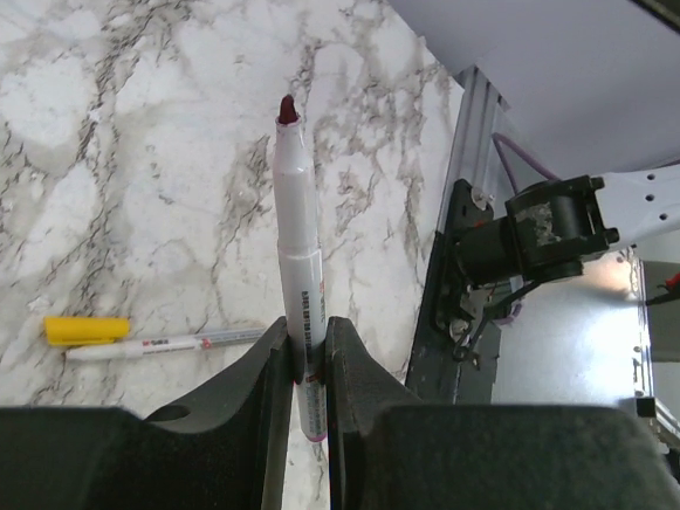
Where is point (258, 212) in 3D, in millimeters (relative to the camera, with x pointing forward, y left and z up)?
(347, 62, 32)

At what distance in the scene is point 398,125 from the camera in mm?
500

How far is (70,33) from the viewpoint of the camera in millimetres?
289

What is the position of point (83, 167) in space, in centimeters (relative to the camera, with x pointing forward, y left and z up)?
(27.2, 15.3, 5.2)

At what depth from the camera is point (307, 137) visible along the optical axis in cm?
40.3

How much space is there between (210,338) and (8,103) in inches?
6.88

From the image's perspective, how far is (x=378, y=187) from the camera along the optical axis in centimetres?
45.0

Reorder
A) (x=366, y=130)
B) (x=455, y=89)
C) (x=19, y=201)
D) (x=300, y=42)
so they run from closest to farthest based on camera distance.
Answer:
1. (x=19, y=201)
2. (x=300, y=42)
3. (x=366, y=130)
4. (x=455, y=89)

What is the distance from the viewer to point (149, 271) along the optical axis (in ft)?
0.919

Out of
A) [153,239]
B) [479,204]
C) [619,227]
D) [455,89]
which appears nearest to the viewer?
[153,239]

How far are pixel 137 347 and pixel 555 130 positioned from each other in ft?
2.172

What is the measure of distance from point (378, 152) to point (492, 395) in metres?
0.278

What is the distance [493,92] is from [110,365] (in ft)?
2.043

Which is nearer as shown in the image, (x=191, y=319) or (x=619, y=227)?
(x=191, y=319)

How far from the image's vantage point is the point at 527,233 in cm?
41.3

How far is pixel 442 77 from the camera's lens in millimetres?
596

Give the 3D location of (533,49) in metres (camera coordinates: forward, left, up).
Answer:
(0.608, -0.253, 0.268)

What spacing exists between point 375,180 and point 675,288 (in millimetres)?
734

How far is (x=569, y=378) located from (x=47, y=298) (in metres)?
0.602

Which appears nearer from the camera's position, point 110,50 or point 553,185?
point 110,50

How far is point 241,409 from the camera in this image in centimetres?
7.4

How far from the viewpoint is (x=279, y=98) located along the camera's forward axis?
39.4 cm

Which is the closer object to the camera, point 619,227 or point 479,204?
point 619,227
